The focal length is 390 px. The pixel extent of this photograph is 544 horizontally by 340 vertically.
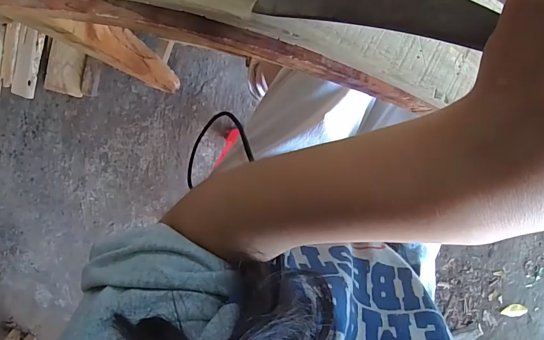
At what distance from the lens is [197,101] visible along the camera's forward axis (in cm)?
109.3

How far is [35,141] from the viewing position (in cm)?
103.9

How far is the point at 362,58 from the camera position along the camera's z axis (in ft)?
0.66

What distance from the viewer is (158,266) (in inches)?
8.15

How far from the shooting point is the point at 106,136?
3.544ft

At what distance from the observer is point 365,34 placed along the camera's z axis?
0.654 ft

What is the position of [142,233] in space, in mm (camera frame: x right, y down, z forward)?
(-77, 36, 222)

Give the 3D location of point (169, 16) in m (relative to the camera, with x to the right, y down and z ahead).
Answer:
(-0.058, -0.091, 0.211)

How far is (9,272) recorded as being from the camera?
1.08 metres

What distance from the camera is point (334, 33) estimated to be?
0.651 ft

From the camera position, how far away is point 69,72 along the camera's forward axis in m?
1.00
